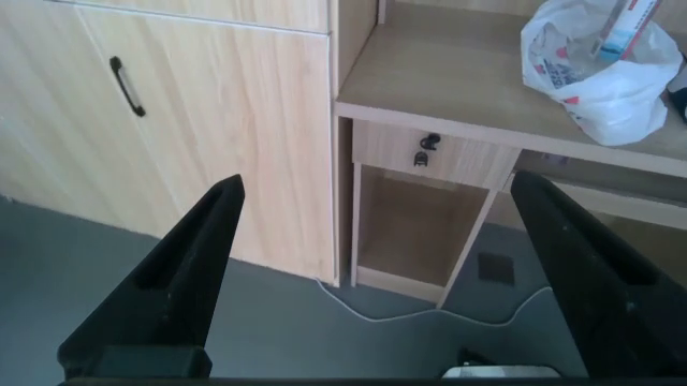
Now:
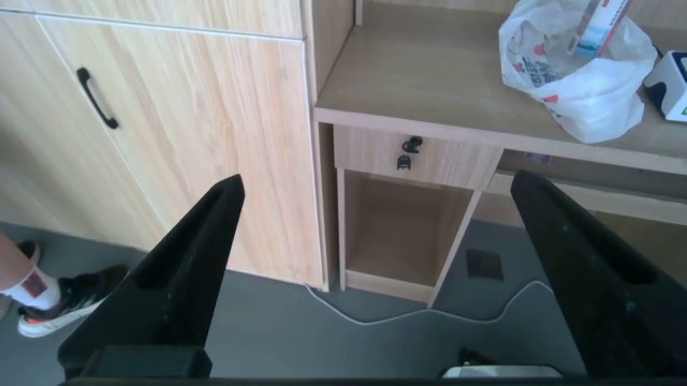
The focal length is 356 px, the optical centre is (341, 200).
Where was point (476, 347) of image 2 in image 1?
[479, 349]
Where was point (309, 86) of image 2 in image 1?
[331, 80]
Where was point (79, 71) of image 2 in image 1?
[112, 60]
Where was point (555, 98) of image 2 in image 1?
[575, 99]
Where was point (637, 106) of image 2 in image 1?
[659, 110]
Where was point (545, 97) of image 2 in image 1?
[566, 98]
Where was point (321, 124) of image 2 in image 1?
[341, 118]
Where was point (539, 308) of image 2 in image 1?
[550, 314]
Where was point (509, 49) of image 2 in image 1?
[531, 51]
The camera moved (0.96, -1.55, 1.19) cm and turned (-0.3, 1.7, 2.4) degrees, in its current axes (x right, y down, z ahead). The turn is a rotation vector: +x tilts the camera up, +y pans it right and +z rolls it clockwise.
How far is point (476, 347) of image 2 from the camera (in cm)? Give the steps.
In image 1: (479, 349)
Lens distortion: small
With the camera's turn undone = (479, 349) rotated by (0.3, -1.7, -2.4) degrees = (473, 340)
Parallax in y = 340 − 347 = -7 px, too small to triangulate
Depth by eye ≈ 98.5 cm
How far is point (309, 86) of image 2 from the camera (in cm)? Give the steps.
In image 1: (331, 80)
Lens distortion: small
With the camera's turn undone = (331, 80) rotated by (0.3, -1.7, -2.4) degrees = (315, 78)
Parallax in y = 78 − 86 = -8 px, too small to triangulate
Depth by eye ≈ 56.1 cm
